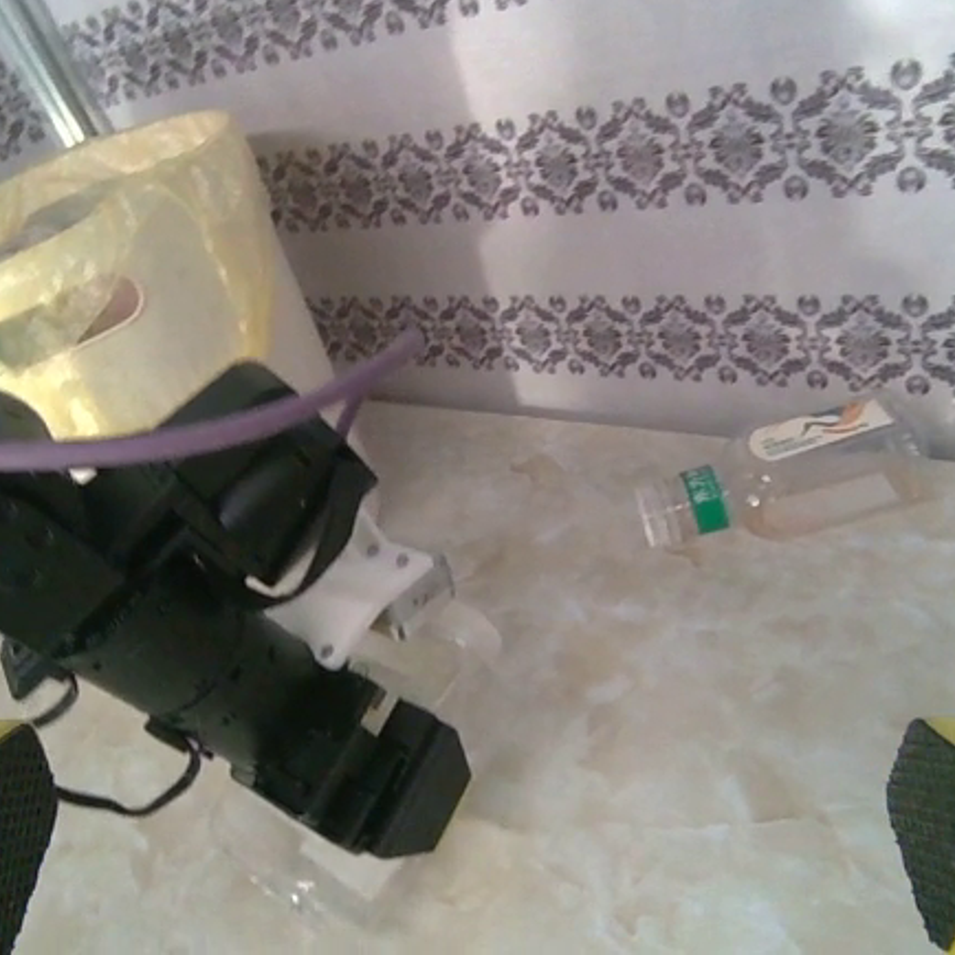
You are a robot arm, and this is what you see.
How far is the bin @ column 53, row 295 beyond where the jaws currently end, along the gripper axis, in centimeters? around 34.9 centimeters
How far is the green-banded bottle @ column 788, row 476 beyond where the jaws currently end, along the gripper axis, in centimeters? around 36.2 centimeters
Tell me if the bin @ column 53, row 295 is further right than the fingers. nope
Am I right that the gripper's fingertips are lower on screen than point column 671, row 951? nope
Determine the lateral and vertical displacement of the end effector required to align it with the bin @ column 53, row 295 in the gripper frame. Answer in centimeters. left by 20.6 centimeters; down by 5.1 centimeters
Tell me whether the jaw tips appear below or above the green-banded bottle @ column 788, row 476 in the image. below
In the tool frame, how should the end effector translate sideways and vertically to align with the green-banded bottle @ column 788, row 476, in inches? right by 7.2 inches; down by 6.3 inches
